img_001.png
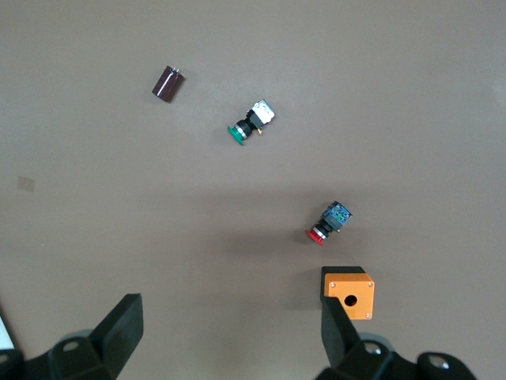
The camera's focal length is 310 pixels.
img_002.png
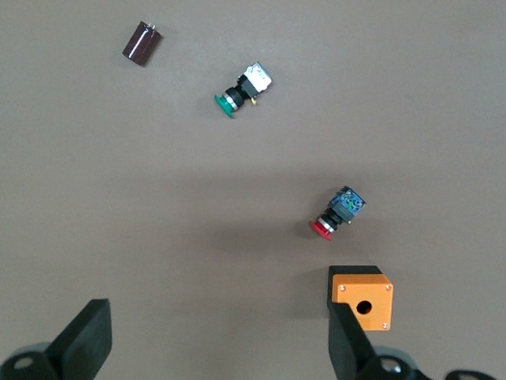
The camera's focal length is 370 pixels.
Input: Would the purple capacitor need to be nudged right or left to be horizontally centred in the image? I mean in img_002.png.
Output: right
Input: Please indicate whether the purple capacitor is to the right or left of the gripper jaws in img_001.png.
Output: left
